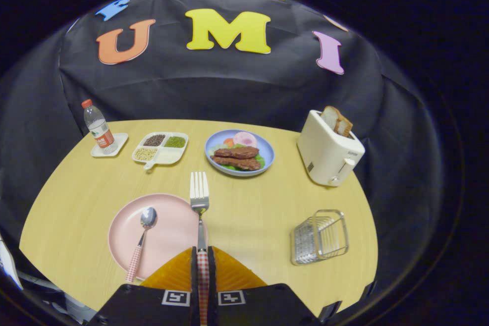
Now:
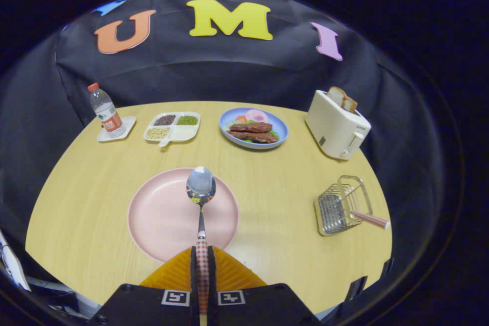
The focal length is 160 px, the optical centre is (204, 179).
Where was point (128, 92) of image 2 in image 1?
[125, 106]
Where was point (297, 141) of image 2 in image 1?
[283, 167]
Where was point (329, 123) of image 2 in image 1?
[319, 147]
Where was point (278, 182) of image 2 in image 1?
[256, 210]
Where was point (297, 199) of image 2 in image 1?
[273, 228]
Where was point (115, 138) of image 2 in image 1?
[107, 155]
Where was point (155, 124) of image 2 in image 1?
[144, 144]
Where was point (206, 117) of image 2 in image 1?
[194, 139]
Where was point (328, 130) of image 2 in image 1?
[318, 155]
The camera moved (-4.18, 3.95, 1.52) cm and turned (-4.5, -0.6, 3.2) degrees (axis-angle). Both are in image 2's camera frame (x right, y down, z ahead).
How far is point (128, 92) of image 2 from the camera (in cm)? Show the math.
In image 1: (125, 106)
Lens distortion: too large to triangulate
Depth by eye ≈ 59.7 cm
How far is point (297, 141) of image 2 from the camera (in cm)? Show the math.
In image 1: (283, 167)
Lens distortion: too large to triangulate
Depth by eye ≈ 40.9 cm
